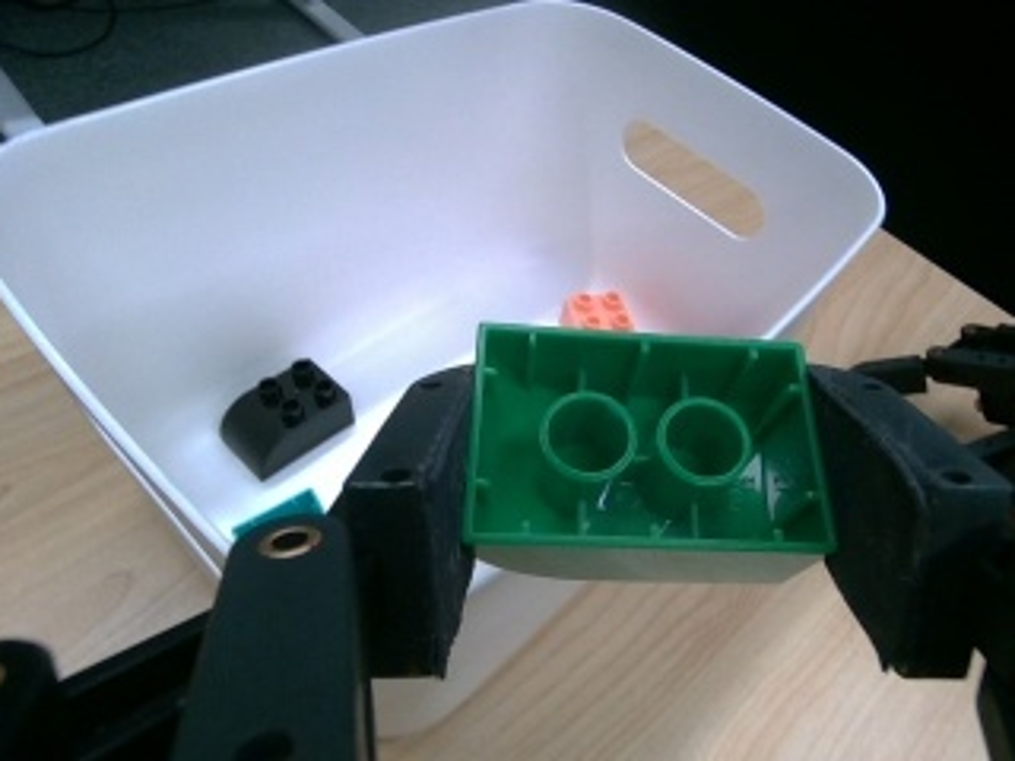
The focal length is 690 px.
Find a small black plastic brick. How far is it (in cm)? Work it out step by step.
Pixel: (296, 410)
Opposite edges: (233, 449), (335, 384)
Apparent size = sqrt((335 - 233)^2 + (449 - 384)^2) = 121 px
Physical size: about 4.9 cm
Distance from the camera = focal length * physical size / apparent size = 690 * 4.9 / 121 = 27.9 cm
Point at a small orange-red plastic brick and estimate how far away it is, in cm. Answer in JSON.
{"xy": [594, 309], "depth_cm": 36.4}
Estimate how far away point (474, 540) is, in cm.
8.4
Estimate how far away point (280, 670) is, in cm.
5.2
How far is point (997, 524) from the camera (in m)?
0.069
